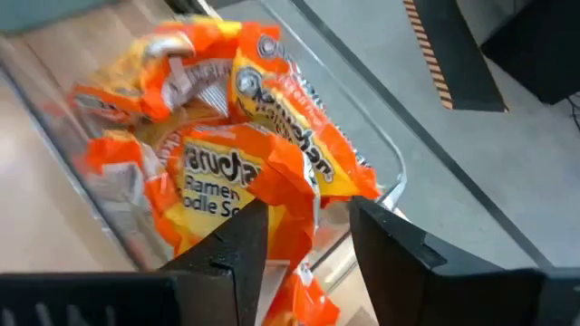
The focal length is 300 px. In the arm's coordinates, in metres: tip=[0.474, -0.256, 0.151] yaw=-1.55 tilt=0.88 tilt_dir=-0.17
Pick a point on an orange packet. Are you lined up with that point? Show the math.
Orange packet: pixel (272, 172)
Going straight down, the gripper lands at: (316, 213)
Error right in the picture ≈ -0.018 m
Error up in the picture ≈ 0.009 m
Picture right, in the arm's axes = (cos(yaw), sin(yaw)) = (cos(-1.55), sin(-1.55)) = (0.021, -1.000)
Picture up, in the arm's axes = (-sin(yaw), cos(yaw)) = (1.000, 0.021)
Move = error right × picture right + error up × picture up = -0.018 × (0.021, -1.000) + 0.009 × (1.000, 0.021) = (0.009, 0.018) m
Goal = tip + move = (0.474, -0.256) + (0.009, 0.018) = (0.483, -0.238) m
Distance to move = √(0.009² + 0.018²) = 0.02012 m
Lined up (within 0.02 m)? 0.02012 ≥ 0.02, so no
